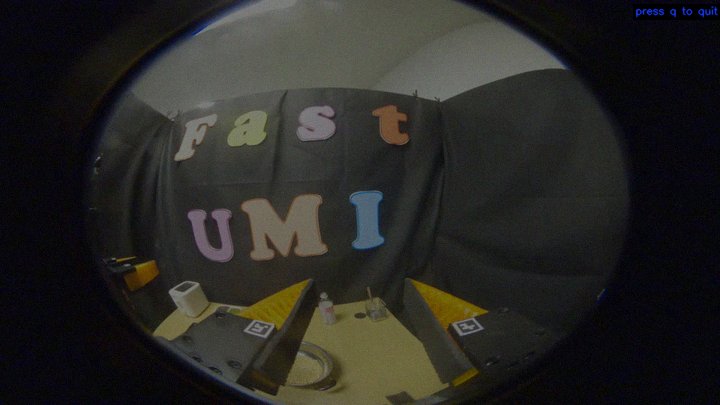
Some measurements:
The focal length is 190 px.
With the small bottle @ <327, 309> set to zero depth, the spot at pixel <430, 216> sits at 0.33 m.
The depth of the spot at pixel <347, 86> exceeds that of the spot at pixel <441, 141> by 1.58 m.
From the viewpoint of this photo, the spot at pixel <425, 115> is 1.04 m away.
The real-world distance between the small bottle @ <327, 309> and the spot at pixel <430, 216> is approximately 0.82 m.
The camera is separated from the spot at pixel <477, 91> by 0.68 m.
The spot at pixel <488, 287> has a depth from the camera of 0.64 m.
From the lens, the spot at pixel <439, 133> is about 1.06 m away.
